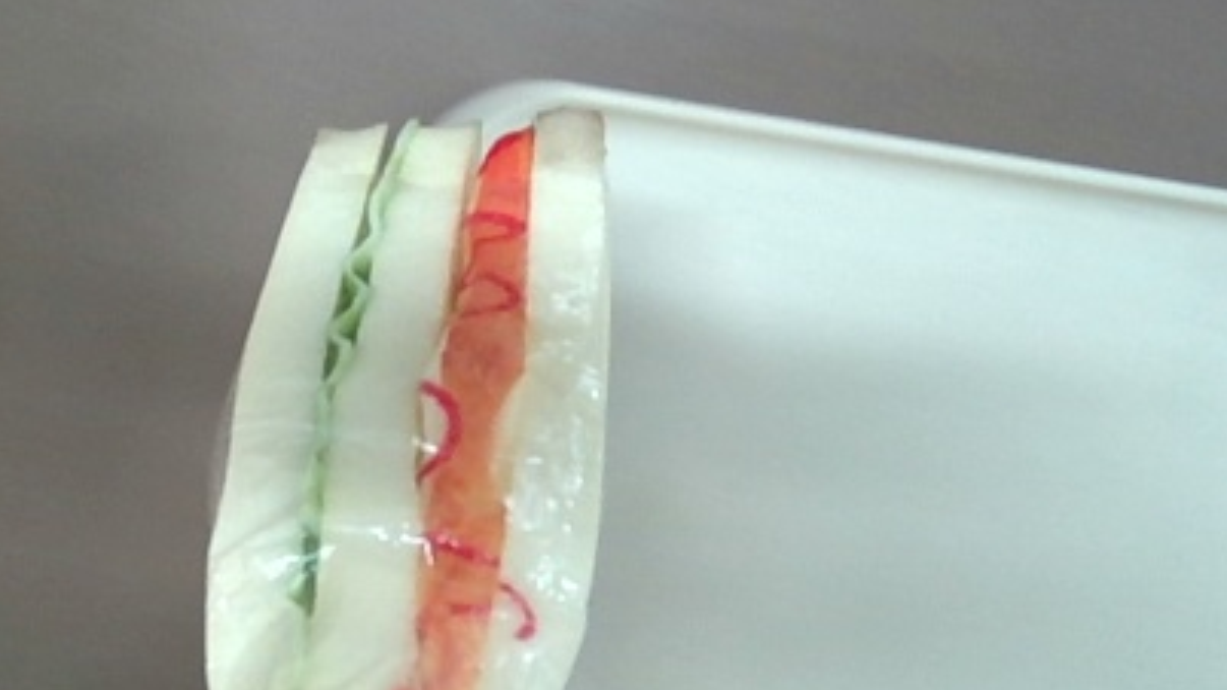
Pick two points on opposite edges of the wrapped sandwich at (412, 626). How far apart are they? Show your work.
Actual size ≈ 4.5 cm
Opposite edges: (208, 614), (580, 636)
Size in pixels = √((580 − 208)² + (636 − 614)²) = 373 px
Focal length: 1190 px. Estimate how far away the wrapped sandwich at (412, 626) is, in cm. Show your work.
Depth = focal length × actual size / size in pixels = 1190 × 4.5 / 373 = 14.4 cm
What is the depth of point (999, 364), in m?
0.280
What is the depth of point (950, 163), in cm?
26.9
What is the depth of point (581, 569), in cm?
14.6
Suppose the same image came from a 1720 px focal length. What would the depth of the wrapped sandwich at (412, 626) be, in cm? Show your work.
Depth = focal length × actual size / size in pixels = 1720 × 4.5 / 373 = 20.8 cm
